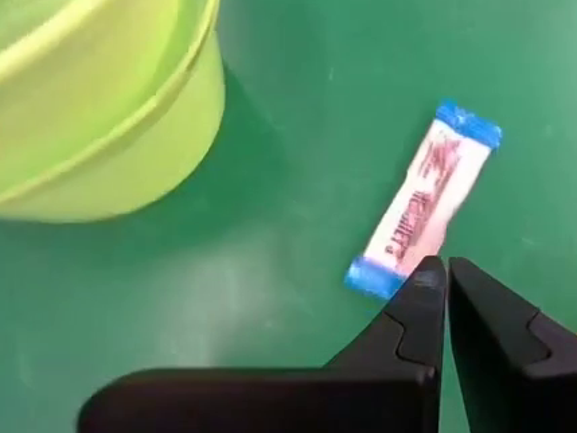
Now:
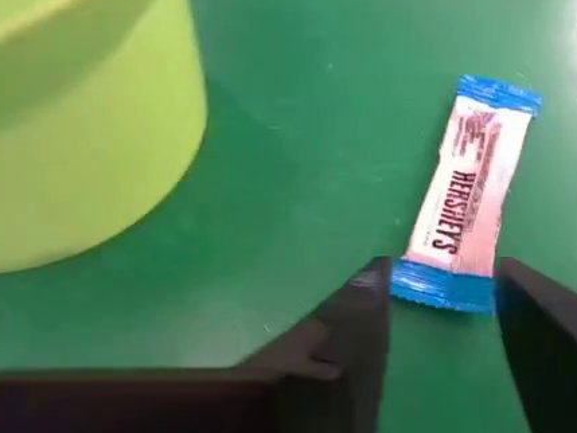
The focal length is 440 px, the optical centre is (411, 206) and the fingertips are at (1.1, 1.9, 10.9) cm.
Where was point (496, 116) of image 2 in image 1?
[461, 145]
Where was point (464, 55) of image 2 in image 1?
[454, 77]
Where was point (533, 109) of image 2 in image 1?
[495, 141]
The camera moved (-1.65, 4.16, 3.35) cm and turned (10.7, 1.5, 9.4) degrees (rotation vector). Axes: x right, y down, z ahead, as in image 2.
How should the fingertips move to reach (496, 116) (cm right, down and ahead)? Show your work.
Same point in image 1: (461, 145)
Lens distortion: small
Corrected for the turn = (461, 145) rotated by (-10.7, -1.5, -9.4) degrees = (445, 221)
Shift in y = 221 − 116 = 105 px
Pixels from centre = 221 − 206 = 15 px
Depth = (focal length × move down − pixels from centre × move ahead) / shift = (440 × 4.16 − 15 × 3.35) / 105 = (1830.4 − 50.25) / 105 = 1780.15 / 105 = 17.0 cm
Right of the camera = (x − centre x) × depth / focal length = (496 − 411) × 17.0 / 440 = 3.3 cm
Down from the camera = (y − centre y) × depth / focal length = (116 − 206) × 17.0 / 440 = -3.5 cm
From the fingertips = (right, down, depth) − fingertips = (3.3, -3.5, 17.0) − (1.1, 1.9, 10.9) = (2.2, -5.4, 6.1) cm
If I closed now, would that point be between the fingertips? no
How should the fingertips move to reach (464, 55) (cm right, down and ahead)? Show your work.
Same point in image 1: (454, 77)
Lens distortion: small
Corrected for the turn = (454, 77) rotated by (-10.7, -1.5, -9.4) degrees = (427, 158)
Shift in y = 158 − 55 = 103 px
Pixels from centre = 158 − 206 = -48 px
Depth = (focal length × move down − pixels from centre × move ahead) / shift = (440 × 4.16 − (-48) × 3.35) / 103 = (1830.4 − (-160.8)) / 103 = 1991.2 / 103 = 19.3 cm
Right of the camera = (x − centre x) × depth / focal length = (464 − 411) × 19.3 / 440 = 2.3 cm
Down from the camera = (y − centre y) × depth / focal length = (55 − 206) × 19.3 / 440 = -6.6 cm
From the fingertips = (right, down, depth) − fingertips = (2.3, -6.6, 19.3) − (1.1, 1.9, 10.9) = (1.2, -8.5, 8.4) cm
If I closed now, would that point be between the fingertips? no
